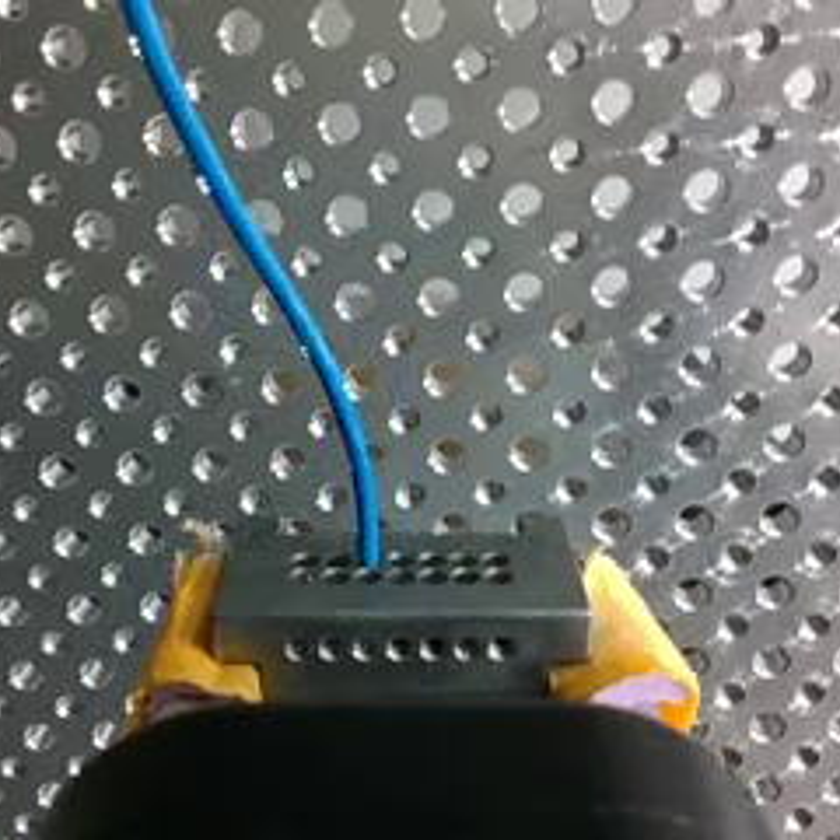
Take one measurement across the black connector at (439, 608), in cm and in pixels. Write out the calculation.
True span ≈ 4.1 cm
Endpoints: (214, 612), (585, 606)
Apparent span = √((585 - 214)² + (612 - 606)²) = 371 px
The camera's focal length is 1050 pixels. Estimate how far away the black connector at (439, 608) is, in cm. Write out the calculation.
Distance = focal length × true span / apparent span = 1050 × 4.1 / 371 = 11.6 cm
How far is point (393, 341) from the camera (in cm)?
25.5
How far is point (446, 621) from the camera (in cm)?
11.5
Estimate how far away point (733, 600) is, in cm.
26.9
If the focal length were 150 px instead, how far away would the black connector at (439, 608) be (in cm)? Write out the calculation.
Distance = focal length × true span / apparent span = 150 × 4.1 / 371 = 1.7 cm
